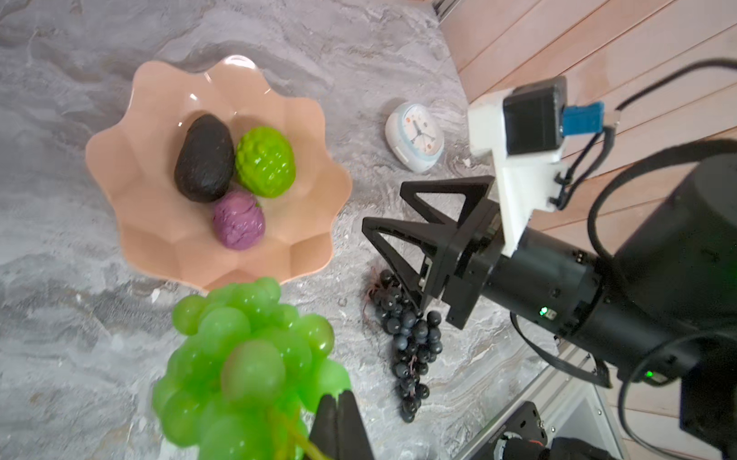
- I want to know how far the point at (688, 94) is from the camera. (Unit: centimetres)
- Approx. 50.2 centimetres.
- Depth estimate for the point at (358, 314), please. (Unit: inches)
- Approx. 16.3 inches.
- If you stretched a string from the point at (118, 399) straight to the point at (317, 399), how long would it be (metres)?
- Approx. 0.279 metres.
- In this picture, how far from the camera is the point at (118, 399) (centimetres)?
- Approx. 25.8 centimetres.
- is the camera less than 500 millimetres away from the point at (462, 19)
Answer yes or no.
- No.
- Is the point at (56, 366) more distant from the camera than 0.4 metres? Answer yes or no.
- No.
